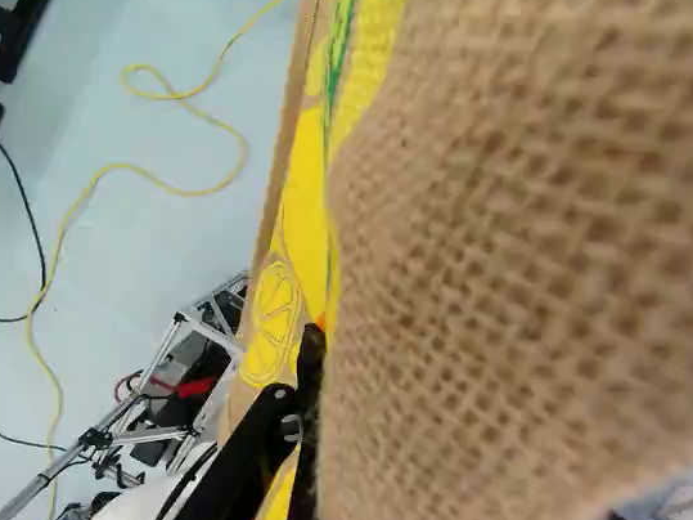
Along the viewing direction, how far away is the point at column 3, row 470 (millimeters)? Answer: 1424 millimetres
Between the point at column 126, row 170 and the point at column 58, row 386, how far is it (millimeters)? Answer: 1018 millimetres
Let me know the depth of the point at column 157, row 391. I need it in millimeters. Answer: 845 millimetres
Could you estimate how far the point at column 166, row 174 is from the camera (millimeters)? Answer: 1188 millimetres
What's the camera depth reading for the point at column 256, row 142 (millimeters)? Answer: 1166 millimetres
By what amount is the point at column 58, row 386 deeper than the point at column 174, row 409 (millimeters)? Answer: 492 millimetres
